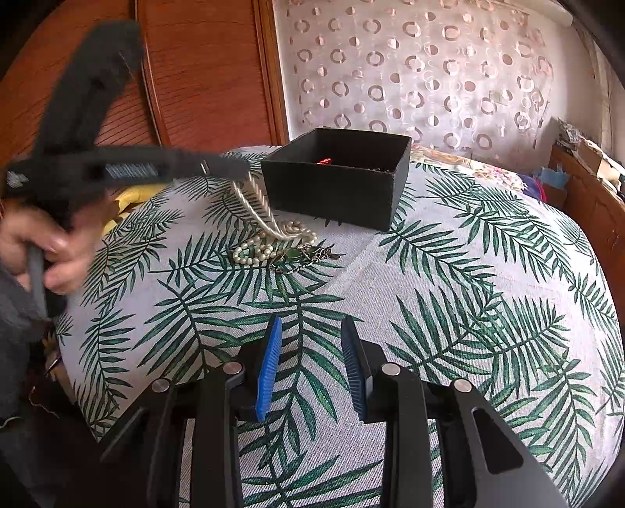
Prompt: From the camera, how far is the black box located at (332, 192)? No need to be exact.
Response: 0.20 m.

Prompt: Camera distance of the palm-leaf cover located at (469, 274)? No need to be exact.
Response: 0.16 m.

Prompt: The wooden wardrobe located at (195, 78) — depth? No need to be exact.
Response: 0.69 m.

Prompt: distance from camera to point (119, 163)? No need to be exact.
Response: 0.07 m.

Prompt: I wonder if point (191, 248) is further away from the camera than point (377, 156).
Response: No.

